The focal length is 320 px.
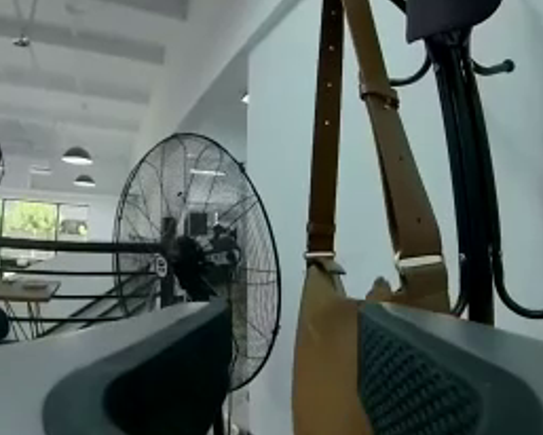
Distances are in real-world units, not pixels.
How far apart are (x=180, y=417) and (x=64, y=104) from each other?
5520 mm

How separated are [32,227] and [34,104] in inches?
82.64

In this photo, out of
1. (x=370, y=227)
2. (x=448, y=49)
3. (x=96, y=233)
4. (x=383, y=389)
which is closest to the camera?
(x=383, y=389)

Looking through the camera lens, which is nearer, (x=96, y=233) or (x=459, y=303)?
(x=459, y=303)

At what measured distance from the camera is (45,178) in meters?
4.890

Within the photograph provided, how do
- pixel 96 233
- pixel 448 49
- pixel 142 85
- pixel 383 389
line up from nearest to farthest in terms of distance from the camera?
1. pixel 383 389
2. pixel 448 49
3. pixel 142 85
4. pixel 96 233

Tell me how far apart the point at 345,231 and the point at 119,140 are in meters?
5.116

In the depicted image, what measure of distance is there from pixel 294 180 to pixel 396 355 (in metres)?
1.184

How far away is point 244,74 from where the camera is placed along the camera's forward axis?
1955 mm

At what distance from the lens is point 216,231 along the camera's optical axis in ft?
3.238

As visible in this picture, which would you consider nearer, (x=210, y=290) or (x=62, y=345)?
(x=62, y=345)

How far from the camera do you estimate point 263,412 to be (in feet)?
4.609

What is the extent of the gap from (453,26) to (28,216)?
6416 mm

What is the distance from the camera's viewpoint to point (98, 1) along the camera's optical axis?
2625 millimetres

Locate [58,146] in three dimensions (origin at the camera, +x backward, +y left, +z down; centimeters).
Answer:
(-480.4, 363.4, -105.6)

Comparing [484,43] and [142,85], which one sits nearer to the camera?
[484,43]

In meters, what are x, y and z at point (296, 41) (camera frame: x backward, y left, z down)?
(-1.260, -0.109, -0.772)

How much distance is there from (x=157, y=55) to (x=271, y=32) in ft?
9.614

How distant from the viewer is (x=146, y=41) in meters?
3.506

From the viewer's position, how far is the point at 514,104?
0.518 m

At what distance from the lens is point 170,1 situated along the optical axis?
9.579 feet

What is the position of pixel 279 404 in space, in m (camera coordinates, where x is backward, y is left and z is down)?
(-1.285, -0.029, 0.776)

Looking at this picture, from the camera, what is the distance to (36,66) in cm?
347.6
